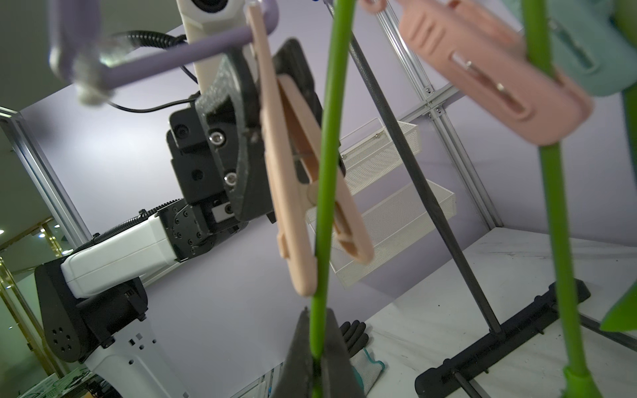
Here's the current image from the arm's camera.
Along the camera's viewing axis, pixel (x=356, y=312) is 66 cm out.
Seen from the camera, pixel (x=443, y=144) lies at a depth of 68 cm.
The 3D distance between pixel (x=121, y=343) and pixel (x=356, y=312) comes to 54 cm.
Judging by eye, pixel (x=544, y=302) is 36 cm from the camera.
The camera sees pixel (x=52, y=152) at a depth of 59 cm.
The direct distance between pixel (x=432, y=201) and pixel (x=317, y=320) works out to 33 cm.
The range from the camera to pixel (x=432, y=201) is 34 cm.
The distance from the camera to pixel (x=121, y=343) minus the distance to pixel (x=317, y=320) comes out to 23 cm.
